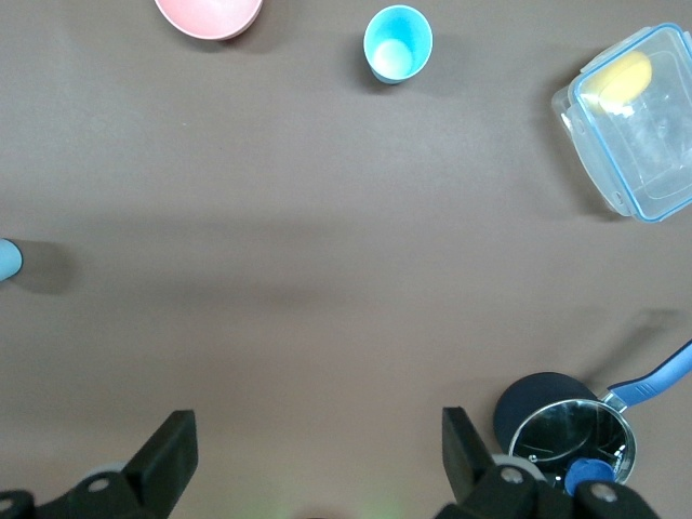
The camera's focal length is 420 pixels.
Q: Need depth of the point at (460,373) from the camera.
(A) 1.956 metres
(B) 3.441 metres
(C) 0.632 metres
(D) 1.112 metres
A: C
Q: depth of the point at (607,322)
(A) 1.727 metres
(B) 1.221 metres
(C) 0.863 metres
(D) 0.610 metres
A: D
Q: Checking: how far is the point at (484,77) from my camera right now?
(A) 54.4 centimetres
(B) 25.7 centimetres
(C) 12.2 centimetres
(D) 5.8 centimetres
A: A
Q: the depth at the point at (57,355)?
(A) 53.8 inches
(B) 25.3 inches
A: B
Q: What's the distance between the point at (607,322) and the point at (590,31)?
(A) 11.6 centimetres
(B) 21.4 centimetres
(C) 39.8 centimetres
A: C
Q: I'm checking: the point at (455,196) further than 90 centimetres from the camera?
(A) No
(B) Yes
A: A
